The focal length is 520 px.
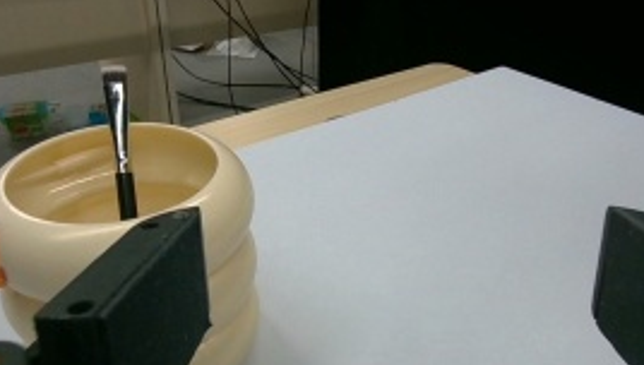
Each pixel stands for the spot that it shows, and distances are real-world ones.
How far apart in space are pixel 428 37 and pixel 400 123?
0.913 meters

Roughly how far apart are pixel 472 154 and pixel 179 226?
384 millimetres

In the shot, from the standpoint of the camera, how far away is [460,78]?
0.646 meters

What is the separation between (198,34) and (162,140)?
151.0 centimetres

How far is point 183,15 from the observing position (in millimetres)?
1604

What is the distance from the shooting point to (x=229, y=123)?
1.705 feet

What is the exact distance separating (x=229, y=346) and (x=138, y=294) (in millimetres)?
167

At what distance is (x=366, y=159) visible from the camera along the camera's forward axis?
0.427 metres

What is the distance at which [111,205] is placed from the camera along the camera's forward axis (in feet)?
0.843

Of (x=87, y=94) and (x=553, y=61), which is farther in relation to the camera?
(x=87, y=94)

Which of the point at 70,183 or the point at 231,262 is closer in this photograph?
the point at 231,262

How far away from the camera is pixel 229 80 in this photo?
7.061 ft

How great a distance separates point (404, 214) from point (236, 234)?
181 mm

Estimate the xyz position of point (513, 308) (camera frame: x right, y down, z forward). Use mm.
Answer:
(109, 72, 288)

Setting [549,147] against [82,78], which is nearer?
[549,147]

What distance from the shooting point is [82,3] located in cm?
144.7

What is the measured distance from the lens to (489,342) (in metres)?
0.267

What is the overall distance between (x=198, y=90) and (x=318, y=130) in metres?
1.734

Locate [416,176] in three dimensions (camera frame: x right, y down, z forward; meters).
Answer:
(0.075, -0.005, 0.408)

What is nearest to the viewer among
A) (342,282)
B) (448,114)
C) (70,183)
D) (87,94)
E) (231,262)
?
(231,262)

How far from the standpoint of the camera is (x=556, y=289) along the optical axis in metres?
0.302

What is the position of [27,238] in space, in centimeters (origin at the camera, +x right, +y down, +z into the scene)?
(-9.7, 1.9, 18.0)

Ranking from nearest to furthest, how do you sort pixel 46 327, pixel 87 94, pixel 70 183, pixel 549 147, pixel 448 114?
pixel 46 327, pixel 70 183, pixel 549 147, pixel 448 114, pixel 87 94
